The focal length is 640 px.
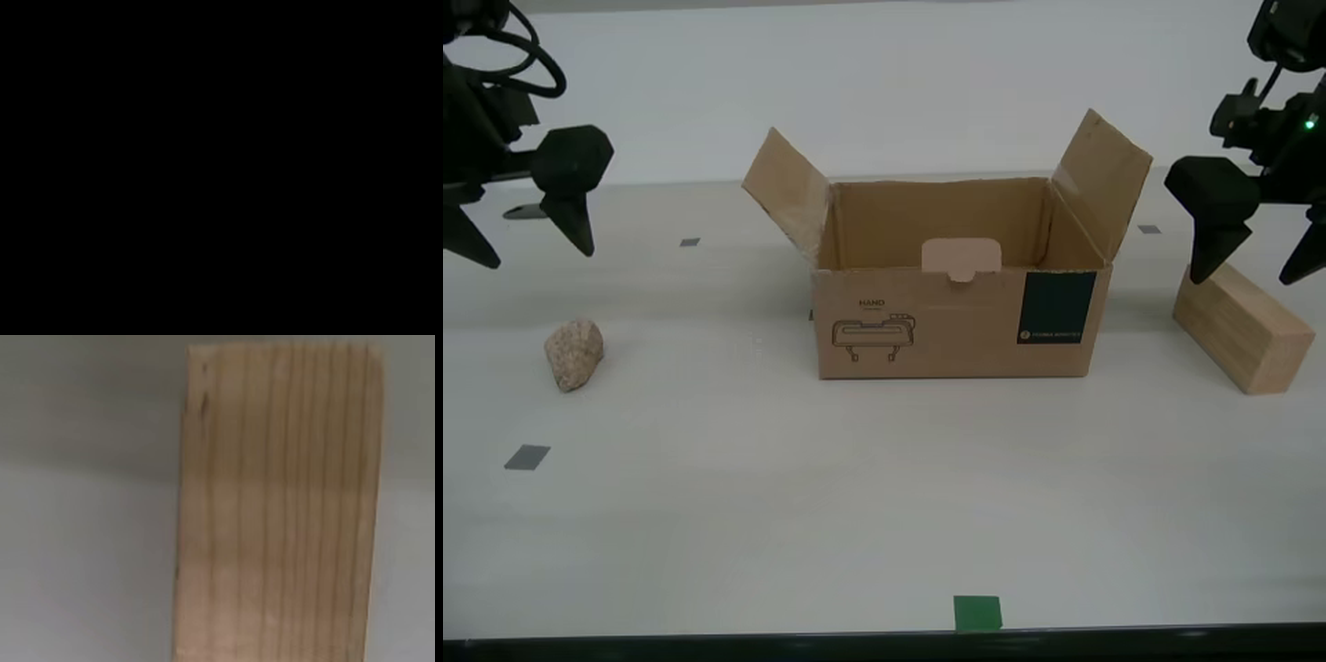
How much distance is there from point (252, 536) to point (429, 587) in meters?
0.112

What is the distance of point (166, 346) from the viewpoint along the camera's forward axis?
19.9 centimetres

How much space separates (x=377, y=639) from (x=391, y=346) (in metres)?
0.087

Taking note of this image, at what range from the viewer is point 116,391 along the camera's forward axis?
0.654 feet

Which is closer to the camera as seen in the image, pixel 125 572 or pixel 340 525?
pixel 340 525

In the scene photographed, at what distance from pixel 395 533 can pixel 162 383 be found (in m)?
0.083

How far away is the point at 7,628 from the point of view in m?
0.200

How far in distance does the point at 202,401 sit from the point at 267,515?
22mm

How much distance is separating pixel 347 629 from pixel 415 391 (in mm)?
110

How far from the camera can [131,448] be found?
200mm

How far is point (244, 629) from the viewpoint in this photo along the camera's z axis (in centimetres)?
11.1

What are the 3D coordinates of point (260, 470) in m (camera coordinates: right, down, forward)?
(0.007, -0.005, 0.111)

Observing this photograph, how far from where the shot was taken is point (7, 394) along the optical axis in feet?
0.651

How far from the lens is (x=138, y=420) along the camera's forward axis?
20.0 centimetres

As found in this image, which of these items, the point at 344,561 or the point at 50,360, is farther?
the point at 50,360

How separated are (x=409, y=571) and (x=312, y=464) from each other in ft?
0.346

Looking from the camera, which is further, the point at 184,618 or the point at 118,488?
the point at 118,488

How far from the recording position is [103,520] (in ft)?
0.657

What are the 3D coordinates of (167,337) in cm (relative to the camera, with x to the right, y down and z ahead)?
(-1.5, -4.8, 19.9)

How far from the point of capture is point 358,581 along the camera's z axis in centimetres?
11.2

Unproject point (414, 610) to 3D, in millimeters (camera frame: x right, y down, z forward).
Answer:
(60, 34, 205)
